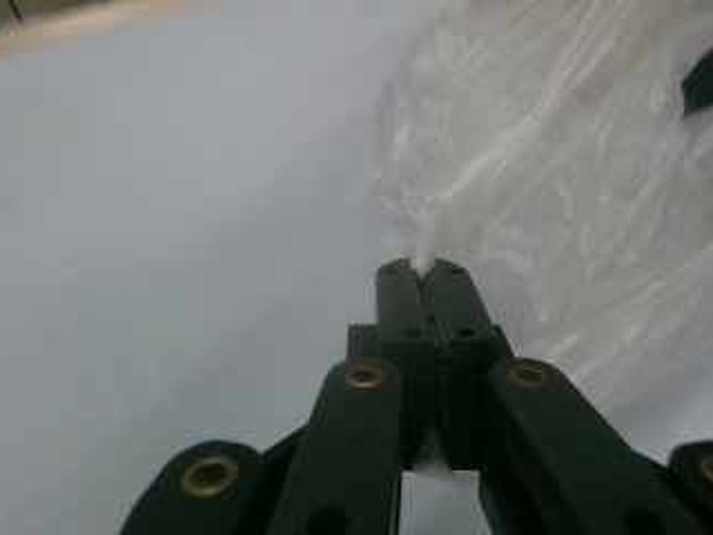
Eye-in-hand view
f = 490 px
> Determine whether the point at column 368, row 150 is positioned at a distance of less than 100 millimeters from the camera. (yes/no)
no
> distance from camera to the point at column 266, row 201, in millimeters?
197
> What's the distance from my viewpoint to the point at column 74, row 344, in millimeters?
157
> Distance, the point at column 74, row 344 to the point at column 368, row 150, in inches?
5.4
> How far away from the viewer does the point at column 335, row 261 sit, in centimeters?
17.8
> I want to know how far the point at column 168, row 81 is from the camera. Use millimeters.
247
